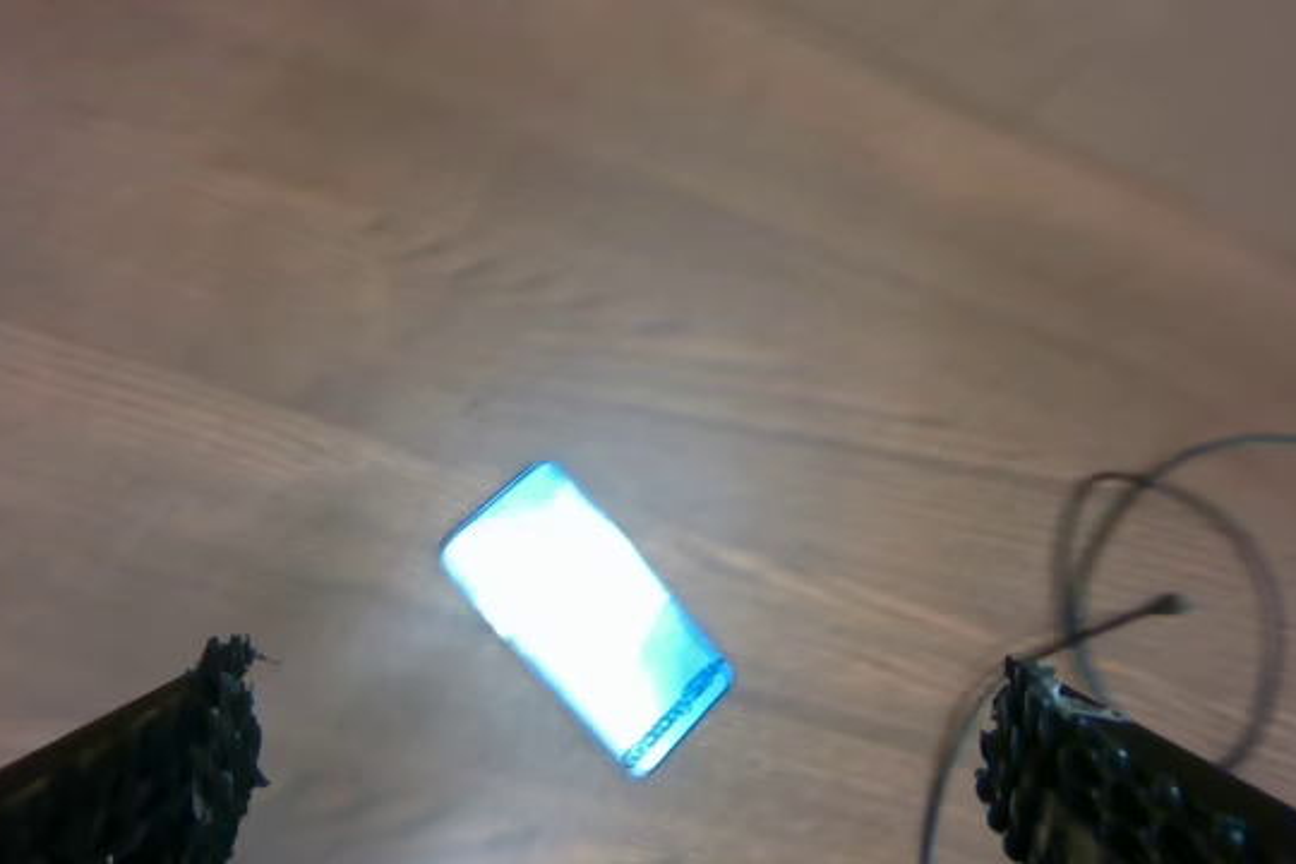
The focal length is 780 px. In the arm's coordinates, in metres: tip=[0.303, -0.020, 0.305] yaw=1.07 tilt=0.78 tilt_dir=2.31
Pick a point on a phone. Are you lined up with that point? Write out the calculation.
Phone: pixel (570, 596)
Going straight down, the gripper lands at: (433, 660)
Offset right in the picture: about 0.065 m
Offset up in the picture: about 0.032 m
Picture right, in the arm's axes = (cos(yaw), sin(yaw)) = (cos(1.07), sin(1.07)) = (0.480, 0.877)
Picture up, in the arm's axes = (-sin(yaw), cos(yaw)) = (-0.877, 0.480)
Move = offset right * picture right + offset up * picture up = 0.065 * (0.480, 0.877) + 0.032 * (-0.877, 0.480) = (0.003, 0.072) m
Target = tip + move = (0.303, -0.020) + (0.003, 0.072) = (0.306, 0.052) m
Length of the move = sqrt(0.003^2 + 0.072^2) = 0.072 m
Lined up (within 0.02 m)? 0.072 >= 0.02, so no
